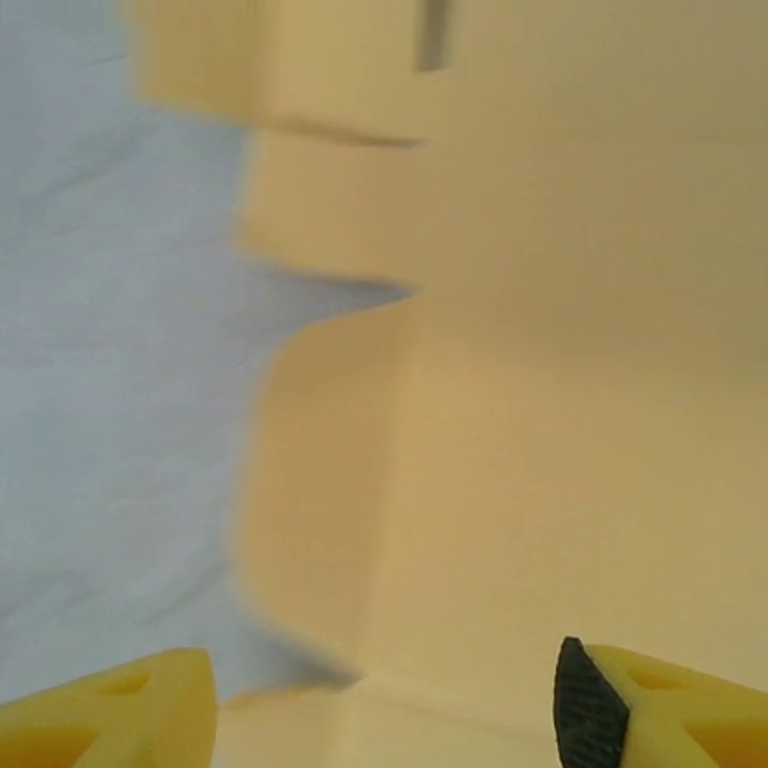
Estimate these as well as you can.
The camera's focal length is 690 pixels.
Q: In the wrist view, how should the gripper be shifted to sit in line with the yellow sheet at [612, 351]?
Options: 5.5 cm to the right, 1.5 cm up | 5.5 cm to the left, 1.5 cm up
A: 5.5 cm to the right, 1.5 cm up
Q: How far away from the viewer does the yellow sheet at [612, 351] sit?
Options: 16.4 cm | 8.2 cm
A: 16.4 cm
